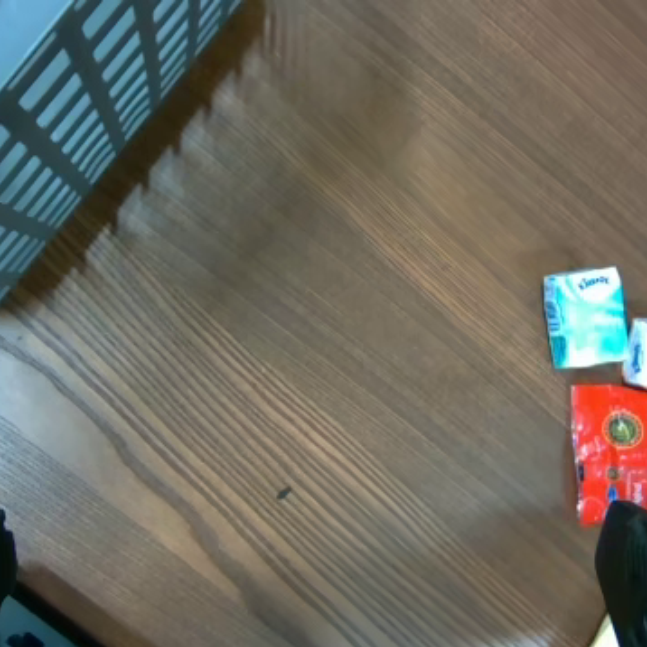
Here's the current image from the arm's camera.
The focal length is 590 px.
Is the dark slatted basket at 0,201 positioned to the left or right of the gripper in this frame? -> Left.
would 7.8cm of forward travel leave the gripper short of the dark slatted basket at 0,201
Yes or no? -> Yes.
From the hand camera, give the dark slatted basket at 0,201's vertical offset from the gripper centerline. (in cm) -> 0.9cm up.
